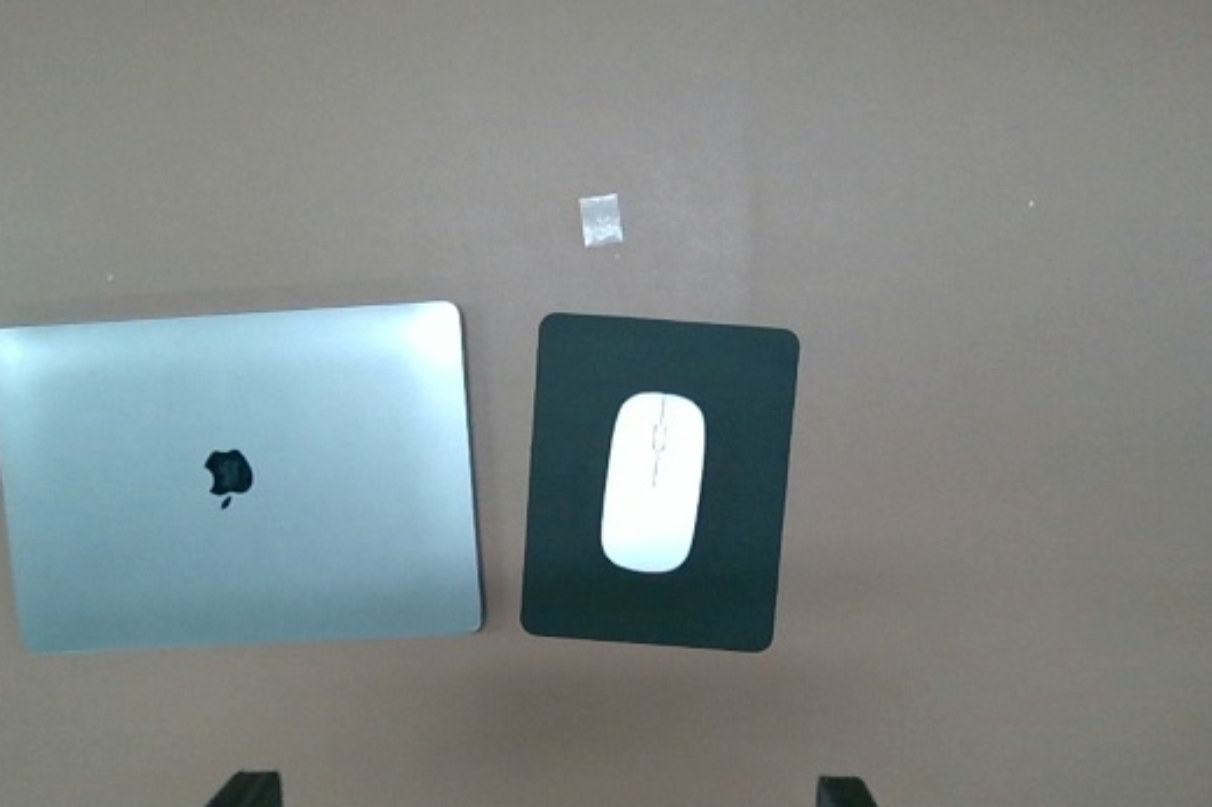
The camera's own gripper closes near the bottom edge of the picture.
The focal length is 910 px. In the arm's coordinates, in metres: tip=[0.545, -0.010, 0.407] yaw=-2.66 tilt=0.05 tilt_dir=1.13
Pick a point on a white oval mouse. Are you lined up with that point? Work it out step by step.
White oval mouse: at (656, 462)
Where the gripper would land: (618, 477)
Offset right in the image ≈ 0.024 m
Offset up in the image ≈ 0.009 m
Image right, in the arm's axes = (cos(yaw), sin(yaw)) = (cos(-2.66), sin(-2.66)) = (-0.886, -0.463)
Image up, in the arm's axes = (-sin(yaw), cos(yaw)) = (0.463, -0.886)
Move = offset right × image right + offset up × image up = 0.024 × (-0.886, -0.463) + 0.009 × (0.463, -0.886) = (-0.017, -0.019) m
New position = tip + move = (0.545, -0.010) + (-0.017, -0.019) = (0.528, -0.029) m
Length of the move = √((-0.017)² + (-0.019)²) = 0.025 m
Lined up (within 0.02 m)? 0.025 ≥ 0.02, so no
